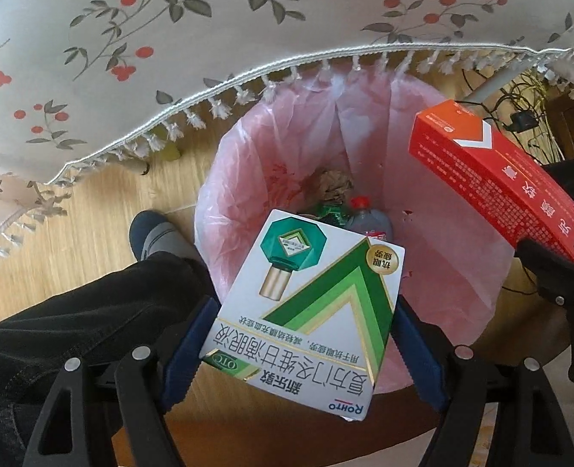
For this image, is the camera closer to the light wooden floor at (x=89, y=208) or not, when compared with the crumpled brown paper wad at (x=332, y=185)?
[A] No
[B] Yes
[A] No
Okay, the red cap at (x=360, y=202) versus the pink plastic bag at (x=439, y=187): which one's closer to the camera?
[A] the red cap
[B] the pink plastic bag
[B] the pink plastic bag
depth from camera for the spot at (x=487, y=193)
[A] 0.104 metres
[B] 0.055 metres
[A] 0.104 metres
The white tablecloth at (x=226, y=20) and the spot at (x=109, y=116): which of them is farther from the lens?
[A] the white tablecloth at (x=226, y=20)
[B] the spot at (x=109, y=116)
[B] the spot at (x=109, y=116)
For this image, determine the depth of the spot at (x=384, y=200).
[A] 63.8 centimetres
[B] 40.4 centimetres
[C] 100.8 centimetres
[B] 40.4 centimetres
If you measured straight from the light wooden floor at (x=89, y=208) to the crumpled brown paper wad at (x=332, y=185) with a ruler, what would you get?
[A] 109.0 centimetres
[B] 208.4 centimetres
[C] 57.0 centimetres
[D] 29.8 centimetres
[C] 57.0 centimetres
